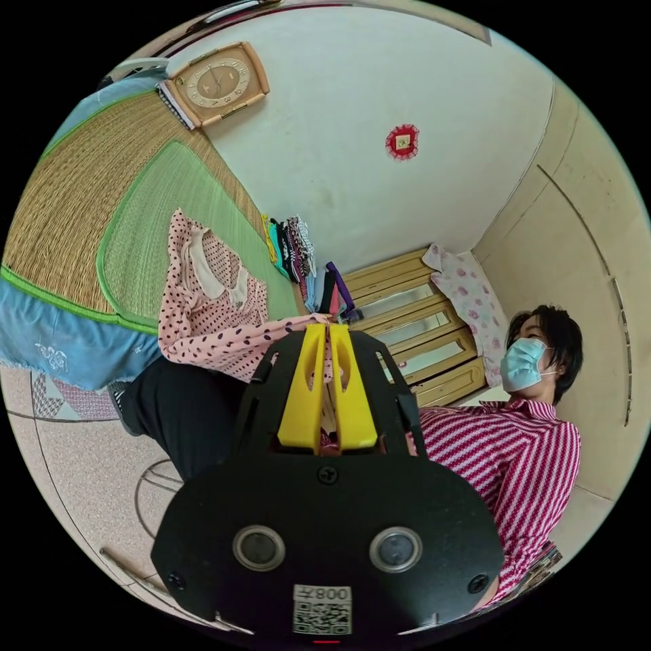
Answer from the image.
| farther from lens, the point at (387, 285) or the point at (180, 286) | The point at (387, 285). |
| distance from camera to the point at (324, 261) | 202 cm. |
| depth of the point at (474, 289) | 194 cm. |
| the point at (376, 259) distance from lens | 230 cm. |
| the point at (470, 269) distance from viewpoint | 204 cm. |
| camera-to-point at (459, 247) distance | 251 cm. |
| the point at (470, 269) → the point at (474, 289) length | 33 cm. |
